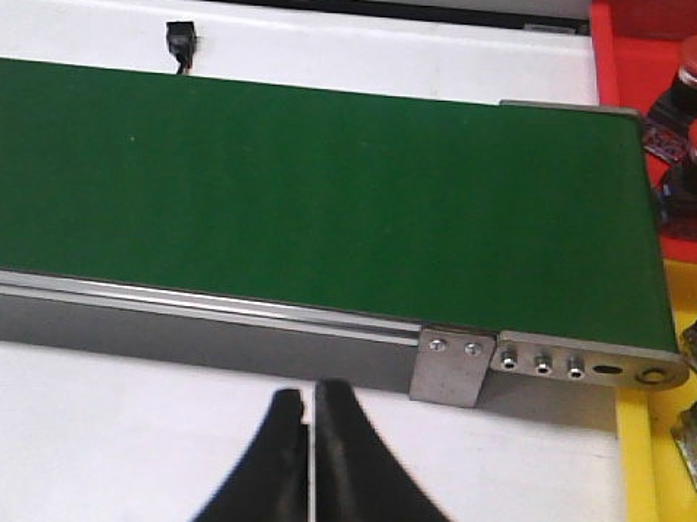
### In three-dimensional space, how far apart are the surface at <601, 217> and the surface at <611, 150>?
0.048m

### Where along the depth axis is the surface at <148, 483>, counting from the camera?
0.346m

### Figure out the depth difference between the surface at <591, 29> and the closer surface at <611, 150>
0.133m

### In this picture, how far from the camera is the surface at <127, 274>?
0.331m

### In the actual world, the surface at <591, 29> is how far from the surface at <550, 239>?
0.240m

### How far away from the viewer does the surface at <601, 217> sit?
0.358m

